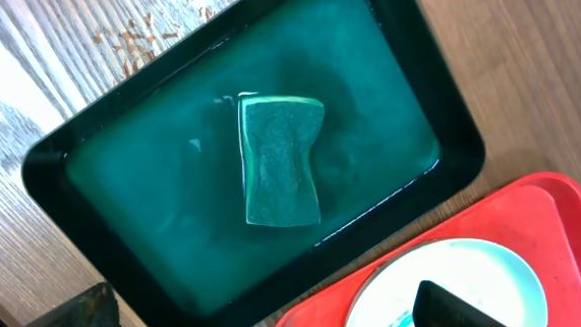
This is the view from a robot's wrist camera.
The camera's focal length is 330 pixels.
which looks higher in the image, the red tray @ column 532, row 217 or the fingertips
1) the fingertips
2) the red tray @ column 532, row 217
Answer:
2
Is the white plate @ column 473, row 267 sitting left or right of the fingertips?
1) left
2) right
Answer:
2
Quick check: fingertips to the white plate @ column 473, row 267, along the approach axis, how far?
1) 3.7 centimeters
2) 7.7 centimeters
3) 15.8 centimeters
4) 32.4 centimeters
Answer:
3
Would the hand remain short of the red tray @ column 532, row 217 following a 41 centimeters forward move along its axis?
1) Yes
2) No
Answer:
2
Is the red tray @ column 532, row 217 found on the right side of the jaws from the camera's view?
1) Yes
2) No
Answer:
1
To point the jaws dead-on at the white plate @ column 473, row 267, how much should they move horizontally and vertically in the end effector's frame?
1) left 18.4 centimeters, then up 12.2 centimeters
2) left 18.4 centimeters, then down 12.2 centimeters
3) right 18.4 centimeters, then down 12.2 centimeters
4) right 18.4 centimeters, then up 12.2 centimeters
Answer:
3
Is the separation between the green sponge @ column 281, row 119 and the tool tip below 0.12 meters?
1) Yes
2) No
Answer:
2
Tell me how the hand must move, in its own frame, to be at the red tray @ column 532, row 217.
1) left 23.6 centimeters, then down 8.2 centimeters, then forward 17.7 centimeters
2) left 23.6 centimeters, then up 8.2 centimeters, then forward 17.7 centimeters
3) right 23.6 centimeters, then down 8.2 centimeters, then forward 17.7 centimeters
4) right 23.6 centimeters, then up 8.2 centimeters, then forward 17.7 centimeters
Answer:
3
